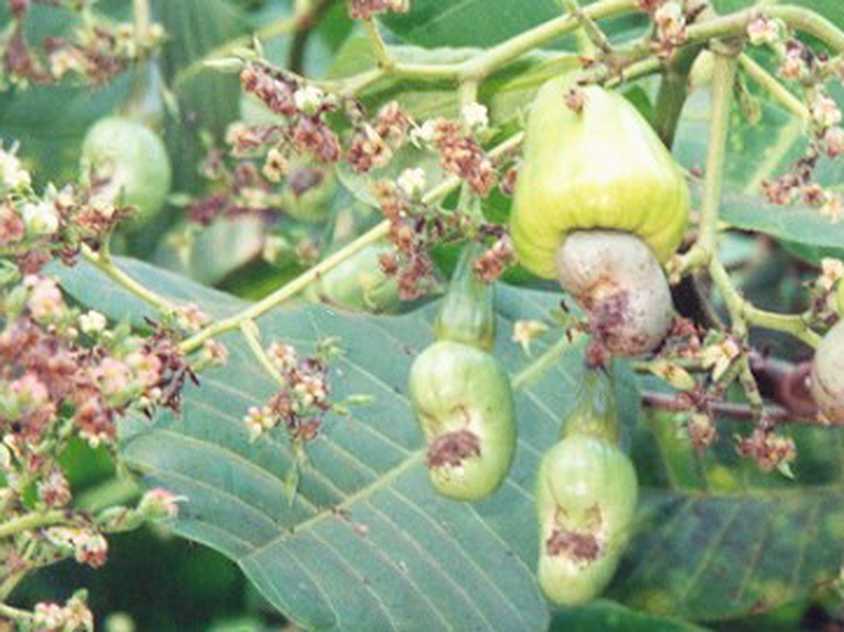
**Does a 4.4 cm opening suffice to grasp the cashew fruit at (465, 392) across its width?**
yes

**I want to know how far the cluster of buds at (36, 376) is from the camera. Round it.**
The cluster of buds at (36, 376) lies at roughly 60 cm from the camera.

**the green cashew apple at (600, 211) how wide
Round it.**
The real-world width of the green cashew apple at (600, 211) is close to 4 cm.

**Whats the length of the cashew fruit at (465, 392)
Round it.**
The estimated length of the cashew fruit at (465, 392) is 6 cm.

**What's the end-to-end length of the green cashew apple at (600, 211)? Round it.**
Along its longest axis, the green cashew apple at (600, 211) measures 6 cm.

